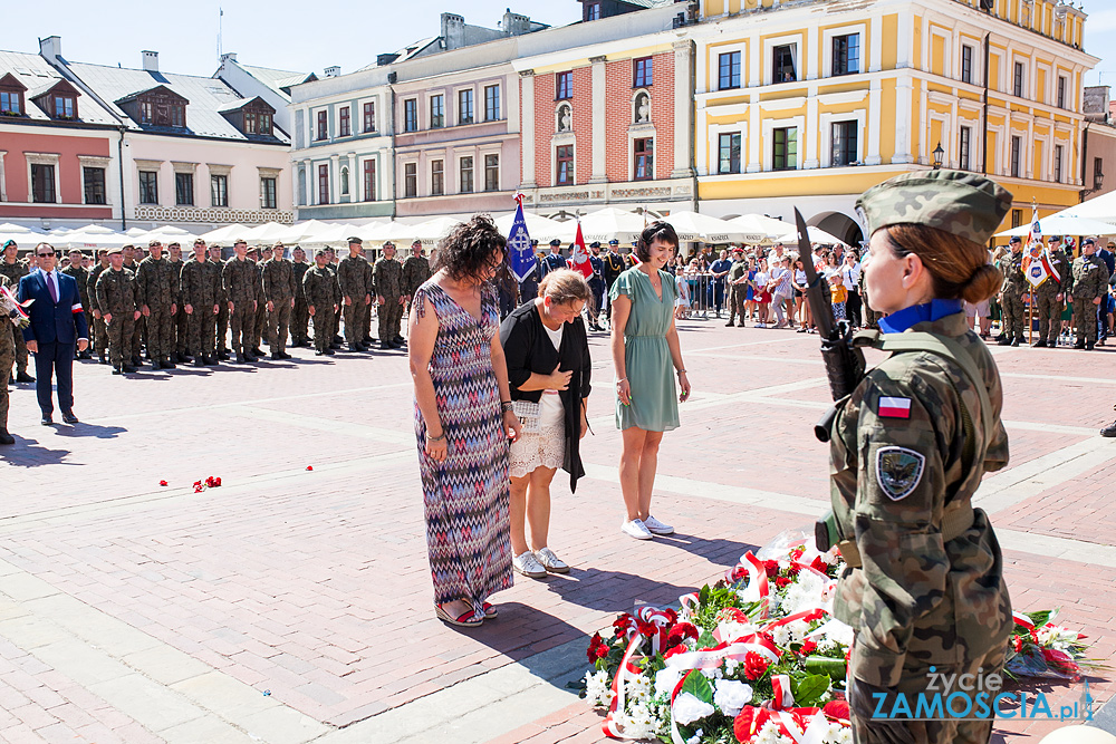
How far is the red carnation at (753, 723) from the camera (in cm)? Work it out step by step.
Endpoints: (765, 708), (736, 739)
Actual span: about 15.0 cm
Span in the image = sqrt((765 - 736)^2 + (739 - 708)^2) = 42 px
Focal length: about 990 px
Distance from the camera = focal length * actual span / span in the image = 990 * 15.0 / 42 = 353.6 cm
